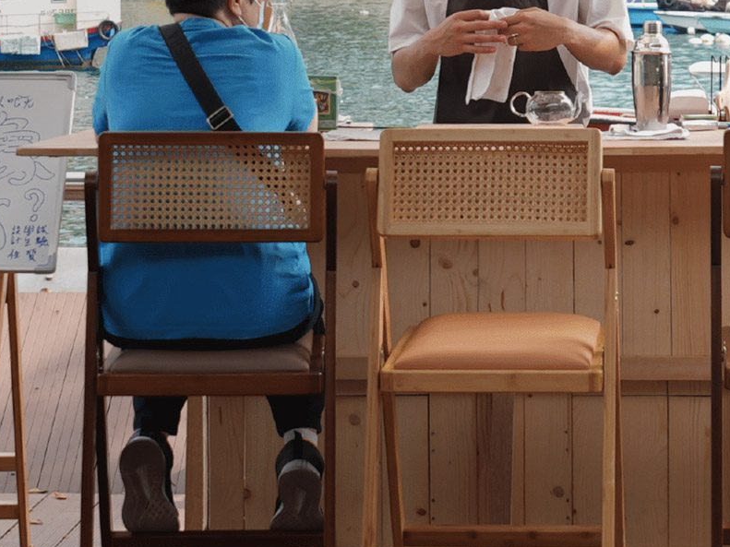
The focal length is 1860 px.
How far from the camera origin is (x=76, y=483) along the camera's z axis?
4.47 metres

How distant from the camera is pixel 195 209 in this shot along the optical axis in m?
2.65

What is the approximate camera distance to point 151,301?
2.82 m

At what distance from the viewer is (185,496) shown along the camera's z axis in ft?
12.8

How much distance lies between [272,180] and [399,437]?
915 mm

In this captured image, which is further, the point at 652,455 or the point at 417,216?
the point at 652,455

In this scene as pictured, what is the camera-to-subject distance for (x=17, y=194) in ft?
12.3

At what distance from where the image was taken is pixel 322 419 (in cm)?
305

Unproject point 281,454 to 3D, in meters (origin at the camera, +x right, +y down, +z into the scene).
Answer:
(-0.14, 0.29, 3.02)

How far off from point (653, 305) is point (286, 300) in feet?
2.65

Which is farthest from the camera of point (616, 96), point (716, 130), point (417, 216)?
point (616, 96)

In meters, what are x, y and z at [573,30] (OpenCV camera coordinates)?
(0.39, -0.45, 3.46)

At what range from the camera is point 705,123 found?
3438mm

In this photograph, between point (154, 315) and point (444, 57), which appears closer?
point (154, 315)

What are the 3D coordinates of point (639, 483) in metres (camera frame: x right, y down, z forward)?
(0.49, 0.38, 3.41)

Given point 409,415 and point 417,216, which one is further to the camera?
point 409,415

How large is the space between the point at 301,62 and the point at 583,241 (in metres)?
0.54

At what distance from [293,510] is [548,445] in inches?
26.6

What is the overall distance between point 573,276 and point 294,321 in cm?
70

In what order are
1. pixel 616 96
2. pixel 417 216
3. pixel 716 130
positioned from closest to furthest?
1. pixel 417 216
2. pixel 716 130
3. pixel 616 96

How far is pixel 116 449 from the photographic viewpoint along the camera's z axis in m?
4.58

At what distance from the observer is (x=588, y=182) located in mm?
2614

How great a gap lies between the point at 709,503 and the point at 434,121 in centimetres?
96
